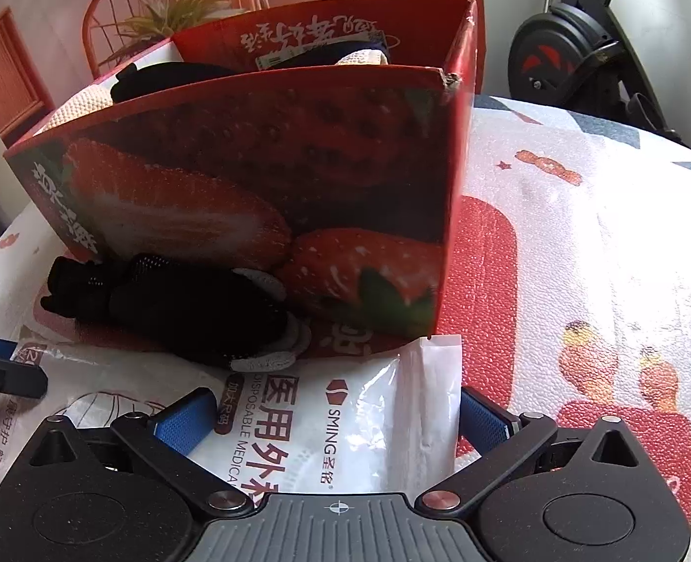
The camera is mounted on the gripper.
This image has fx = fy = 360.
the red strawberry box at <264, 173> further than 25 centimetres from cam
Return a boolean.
false
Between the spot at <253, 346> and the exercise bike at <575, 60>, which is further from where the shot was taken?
The exercise bike at <575, 60> is deeper.
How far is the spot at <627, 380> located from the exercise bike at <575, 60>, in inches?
About 38.3 inches, straight-line.
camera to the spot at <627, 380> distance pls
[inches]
I'd say 5.7 inches.
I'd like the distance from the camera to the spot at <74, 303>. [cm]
Roughly 19.3 centimetres.
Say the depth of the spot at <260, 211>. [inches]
Its depth is about 5.5 inches.
